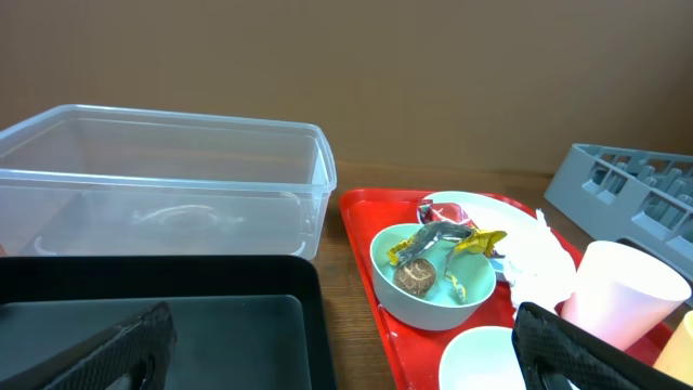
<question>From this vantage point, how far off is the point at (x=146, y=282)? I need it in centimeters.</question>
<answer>That's 29.7 centimeters.</answer>
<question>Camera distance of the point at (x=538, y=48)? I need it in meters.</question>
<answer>Around 0.586 meters.</answer>
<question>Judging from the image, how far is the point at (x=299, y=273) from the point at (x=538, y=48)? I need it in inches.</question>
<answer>21.8 inches or so.</answer>
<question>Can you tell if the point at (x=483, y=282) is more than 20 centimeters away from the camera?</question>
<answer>Yes</answer>
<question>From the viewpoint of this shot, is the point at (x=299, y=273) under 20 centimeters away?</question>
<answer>No</answer>
